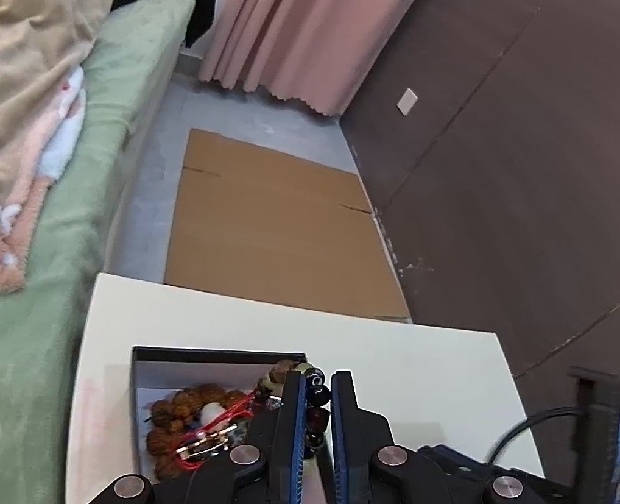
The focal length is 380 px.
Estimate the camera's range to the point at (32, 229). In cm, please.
The estimated depth of the point at (32, 229) from the camera is 24.8 centimetres.
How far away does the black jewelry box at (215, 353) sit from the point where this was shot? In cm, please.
The distance from the camera to the black jewelry box at (215, 353) is 19.9 centimetres.
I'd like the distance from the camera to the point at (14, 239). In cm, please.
The distance from the camera to the point at (14, 239) is 22.7 centimetres.
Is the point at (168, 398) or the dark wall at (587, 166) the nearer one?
Looking at the point at (168, 398) and the dark wall at (587, 166), the camera sits closer to the point at (168, 398).
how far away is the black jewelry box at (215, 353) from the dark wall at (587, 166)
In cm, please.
Measured in 3D, the distance from the dark wall at (587, 166) to the black jewelry box at (215, 353) is 82.2 centimetres.
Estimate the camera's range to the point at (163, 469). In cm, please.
The point at (163, 469) lies at roughly 16.5 centimetres from the camera.
